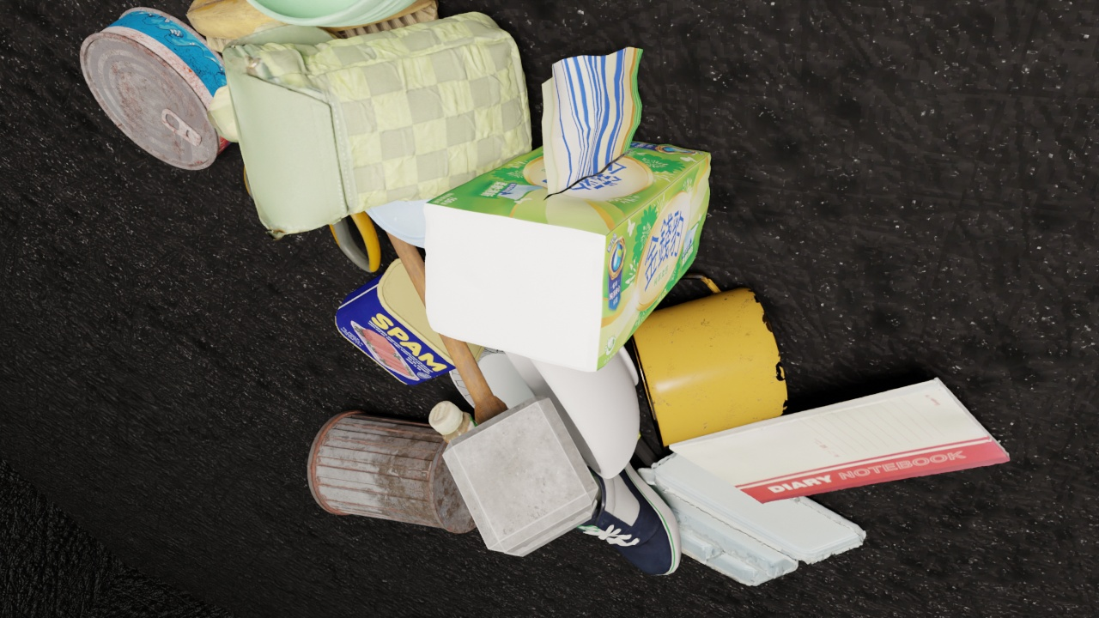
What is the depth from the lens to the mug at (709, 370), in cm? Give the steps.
Opposite edges: (686, 276), (727, 429)
True size across the view ≈ 11.6 cm
Apparent size = sqrt((727 - 686)^2 + (429 - 276)^2) = 158 px
Focal length ≈ 790 px
Depth = focal length * true size / apparent size = 790 * 11.6 / 158 = 58.0 cm
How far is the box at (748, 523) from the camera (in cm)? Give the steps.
Opposite edges: (639, 470), (862, 544)
True size across the view ≈ 23.8 cm
Apparent size = sqrt((862 - 639)^2 + (544 - 470)^2) = 235 px
Depth = focal length * true size / apparent size = 790 * 23.8 / 235 = 80.0 cm
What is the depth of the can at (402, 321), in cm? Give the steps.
Opposite edges: (366, 282), (419, 383)
True size across the view ≈ 10.6 cm
Apparent size = sqrt((419 - 366)^2 + (383 - 282)^2) = 114 px
Depth = focal length * true size / apparent size = 790 * 10.6 / 114 = 73.5 cm
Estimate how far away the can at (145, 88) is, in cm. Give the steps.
Opposite edges: (89, 35), (214, 161)
True size across the view ≈ 15.0 cm
Apparent size = sqrt((214 - 89)^2 + (161 - 35)^2) = 177 px
Depth = focal length * true size / apparent size = 790 * 15.0 / 177 = 66.9 cm
